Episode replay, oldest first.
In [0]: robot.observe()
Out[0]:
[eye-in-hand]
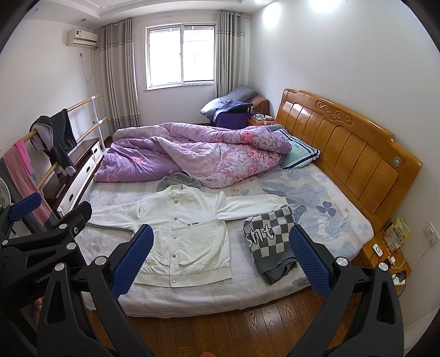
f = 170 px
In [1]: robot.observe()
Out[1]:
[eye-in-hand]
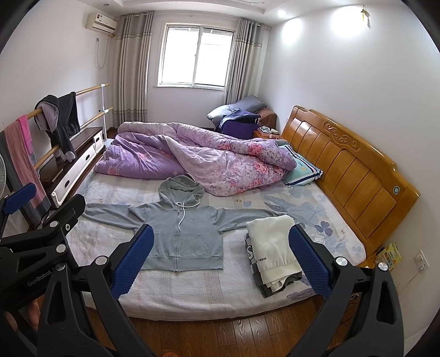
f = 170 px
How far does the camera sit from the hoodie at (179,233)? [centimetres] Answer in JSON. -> {"estimate_cm": 81.7}
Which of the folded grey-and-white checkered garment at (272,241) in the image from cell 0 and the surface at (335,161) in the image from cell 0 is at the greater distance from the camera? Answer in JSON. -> {"estimate": "surface at (335,161) in the image from cell 0"}
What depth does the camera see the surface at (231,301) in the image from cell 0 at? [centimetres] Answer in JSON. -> {"estimate_cm": 57.2}
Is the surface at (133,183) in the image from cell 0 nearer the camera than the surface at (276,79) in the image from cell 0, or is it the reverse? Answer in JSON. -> {"estimate": "surface at (133,183) in the image from cell 0"}
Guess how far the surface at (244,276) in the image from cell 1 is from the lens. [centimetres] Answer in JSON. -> {"estimate_cm": 67.0}
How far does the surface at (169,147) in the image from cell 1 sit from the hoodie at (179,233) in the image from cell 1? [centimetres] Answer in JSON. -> {"estimate_cm": 72.9}
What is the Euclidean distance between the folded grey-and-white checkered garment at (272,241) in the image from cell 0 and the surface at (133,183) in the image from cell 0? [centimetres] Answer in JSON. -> {"estimate_cm": 101.8}
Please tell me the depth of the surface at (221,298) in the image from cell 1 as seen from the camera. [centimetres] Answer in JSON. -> {"estimate_cm": 57.7}
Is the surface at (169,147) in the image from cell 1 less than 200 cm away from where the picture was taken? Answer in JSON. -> {"estimate": true}
